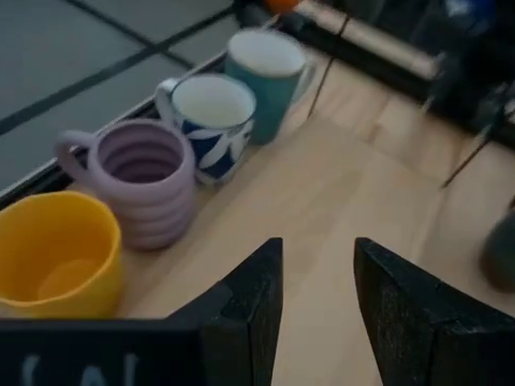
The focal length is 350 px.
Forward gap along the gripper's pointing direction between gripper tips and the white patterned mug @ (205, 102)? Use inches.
9.9 in along the approach axis.
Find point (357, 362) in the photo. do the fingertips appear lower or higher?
In the photo, the fingertips appear higher than point (357, 362).
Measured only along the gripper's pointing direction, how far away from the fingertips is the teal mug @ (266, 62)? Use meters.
0.315 m along the approach axis.
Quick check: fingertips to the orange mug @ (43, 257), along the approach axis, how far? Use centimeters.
Around 15.2 cm forward.
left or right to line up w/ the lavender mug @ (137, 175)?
Looks like left.
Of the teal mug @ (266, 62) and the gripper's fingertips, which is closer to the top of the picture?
The teal mug @ (266, 62) is closer to the top edge than the gripper's fingertips.
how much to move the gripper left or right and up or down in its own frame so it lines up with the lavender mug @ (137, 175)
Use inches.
In the gripper's frame, pointing the fingers straight at the lavender mug @ (137, 175) calls for a shift of 6.2 in to the left and 1.5 in down.
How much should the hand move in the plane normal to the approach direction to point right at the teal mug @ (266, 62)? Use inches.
The sideways and vertical offset from the gripper's axis to the teal mug @ (266, 62) is 1.6 in to the left and 2.5 in up.
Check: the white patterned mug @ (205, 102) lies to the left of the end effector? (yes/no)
Yes.
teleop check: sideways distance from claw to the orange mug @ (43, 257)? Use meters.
I'd say 0.216 m to the left.
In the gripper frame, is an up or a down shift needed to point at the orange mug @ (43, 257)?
For pointing at the orange mug @ (43, 257), the required vertical shift in the gripper frame is down.
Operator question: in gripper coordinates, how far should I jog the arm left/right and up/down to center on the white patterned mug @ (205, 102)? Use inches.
It's 3.8 in to the left and 1.0 in up in the gripper's frame.
